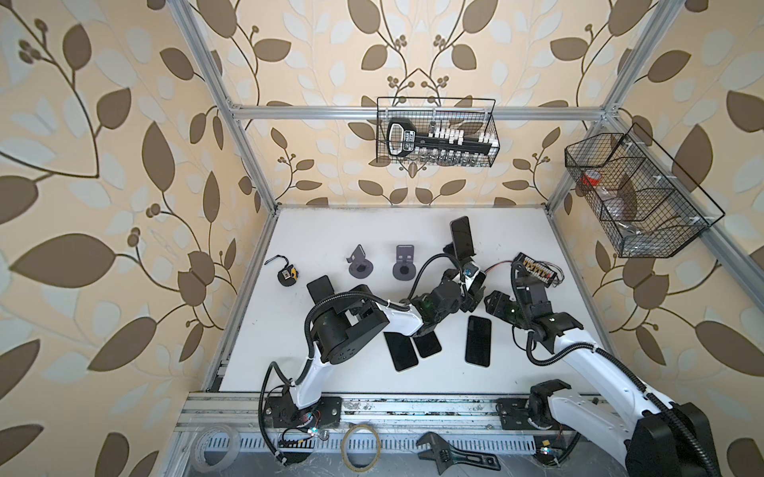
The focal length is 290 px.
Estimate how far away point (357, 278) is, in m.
1.02
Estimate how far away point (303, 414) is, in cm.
64.7
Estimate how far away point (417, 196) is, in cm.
123.6
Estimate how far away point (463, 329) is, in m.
0.89
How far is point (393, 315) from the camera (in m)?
0.58
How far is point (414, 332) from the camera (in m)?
0.68
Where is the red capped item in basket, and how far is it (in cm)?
(594, 178), 89.4 cm
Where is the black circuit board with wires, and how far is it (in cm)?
(548, 271), 101.2 cm
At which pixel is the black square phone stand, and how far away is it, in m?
(320, 288), 0.881 m
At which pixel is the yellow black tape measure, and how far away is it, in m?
(291, 274), 0.988 m
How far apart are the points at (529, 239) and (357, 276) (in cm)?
68.4
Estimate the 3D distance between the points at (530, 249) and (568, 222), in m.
0.23
